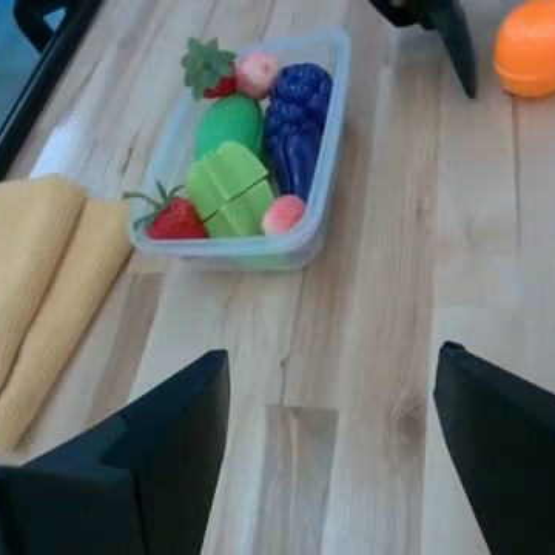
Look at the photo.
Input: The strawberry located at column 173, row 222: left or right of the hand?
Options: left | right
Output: left
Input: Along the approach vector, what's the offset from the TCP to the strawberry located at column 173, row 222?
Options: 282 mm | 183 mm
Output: 183 mm
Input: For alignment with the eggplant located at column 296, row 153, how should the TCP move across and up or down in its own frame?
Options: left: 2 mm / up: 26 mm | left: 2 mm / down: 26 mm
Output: left: 2 mm / up: 26 mm
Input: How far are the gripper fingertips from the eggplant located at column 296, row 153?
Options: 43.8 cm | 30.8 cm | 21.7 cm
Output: 21.7 cm
